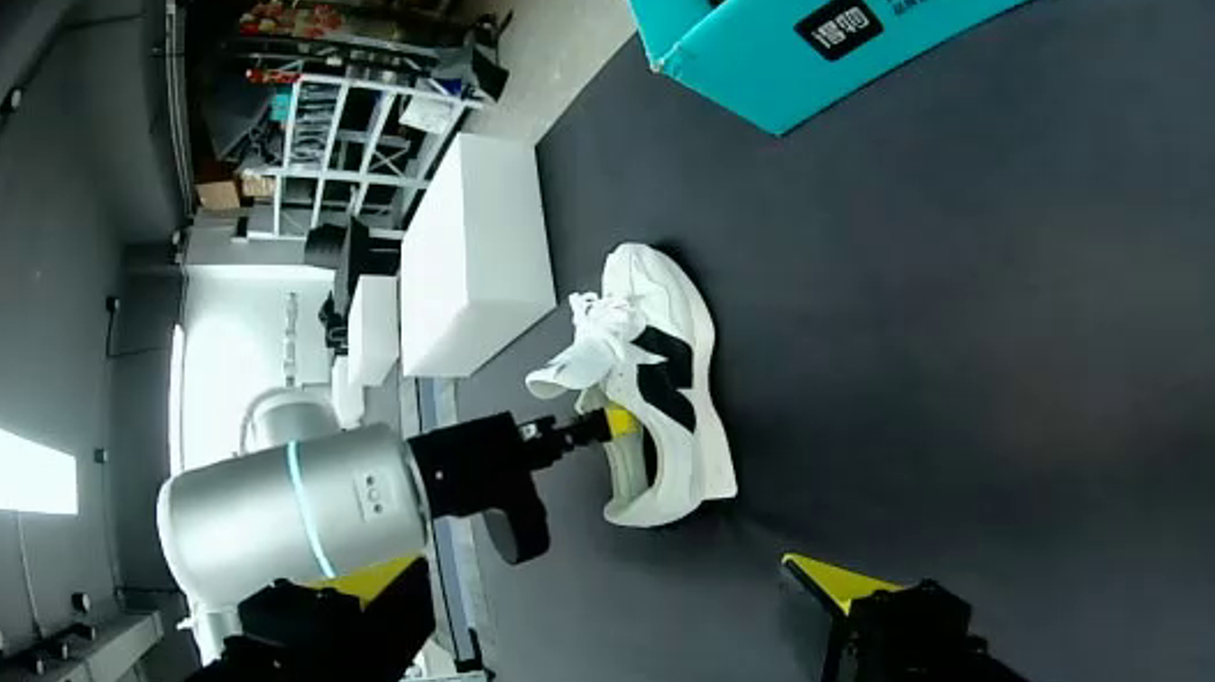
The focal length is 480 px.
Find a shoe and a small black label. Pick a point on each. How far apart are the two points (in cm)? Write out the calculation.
Shoe: pixel (642, 351), depth ≈ 44.0 cm
Small black label: pixel (844, 21), depth ≈ 24.0 cm
Offset in the image plane ≈ 26.6 cm
Depth offset = 44.0 - 24.0 = 20.0 cm
Distance = √(offset in the image plane² + depth offset²) = √(26.6² + 20.0²) = 33.3 cm
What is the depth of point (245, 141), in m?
2.594
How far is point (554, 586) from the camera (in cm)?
72.3
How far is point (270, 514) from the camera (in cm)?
23.6
